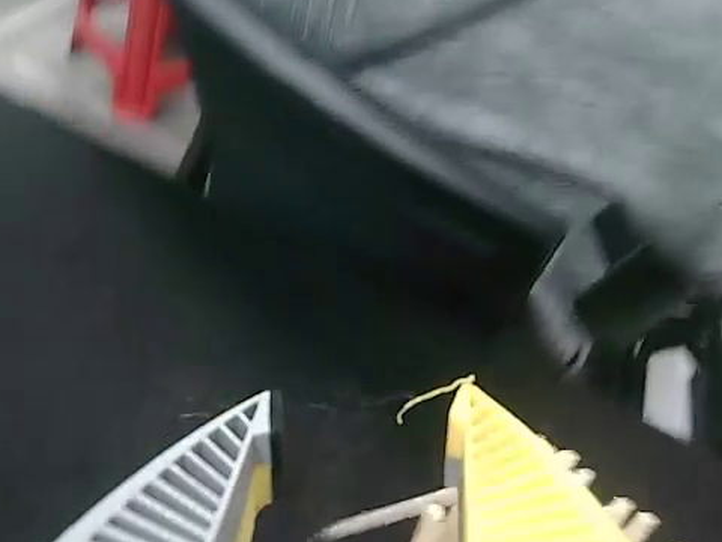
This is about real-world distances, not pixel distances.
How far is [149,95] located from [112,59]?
0.115 metres

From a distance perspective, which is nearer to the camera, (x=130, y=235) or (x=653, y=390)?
(x=130, y=235)

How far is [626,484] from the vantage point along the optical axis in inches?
18.00

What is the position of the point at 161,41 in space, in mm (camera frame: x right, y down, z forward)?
(-426, -490, 1454)

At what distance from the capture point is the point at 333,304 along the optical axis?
1.530 feet

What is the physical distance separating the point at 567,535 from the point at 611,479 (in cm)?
40.3

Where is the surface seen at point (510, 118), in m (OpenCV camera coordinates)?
(0.093, -0.095, 0.435)

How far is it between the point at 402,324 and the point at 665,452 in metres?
0.204

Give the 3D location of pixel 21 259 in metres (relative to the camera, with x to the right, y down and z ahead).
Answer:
(-0.204, -0.007, 0.401)

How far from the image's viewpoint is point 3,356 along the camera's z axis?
359 millimetres

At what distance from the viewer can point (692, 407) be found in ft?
4.610

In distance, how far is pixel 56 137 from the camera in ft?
1.560

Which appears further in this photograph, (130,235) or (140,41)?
(140,41)

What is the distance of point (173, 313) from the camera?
0.415 m

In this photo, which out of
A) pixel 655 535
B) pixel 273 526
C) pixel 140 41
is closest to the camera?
pixel 273 526

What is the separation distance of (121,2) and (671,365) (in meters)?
1.504

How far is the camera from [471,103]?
1.419 feet

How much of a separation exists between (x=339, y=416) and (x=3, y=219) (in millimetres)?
241

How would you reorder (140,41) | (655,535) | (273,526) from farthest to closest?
1. (140,41)
2. (655,535)
3. (273,526)

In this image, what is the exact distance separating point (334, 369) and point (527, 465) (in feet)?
1.080

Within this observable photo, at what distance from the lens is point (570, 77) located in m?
0.419

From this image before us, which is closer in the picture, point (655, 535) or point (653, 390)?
point (655, 535)

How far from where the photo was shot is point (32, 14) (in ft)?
5.555
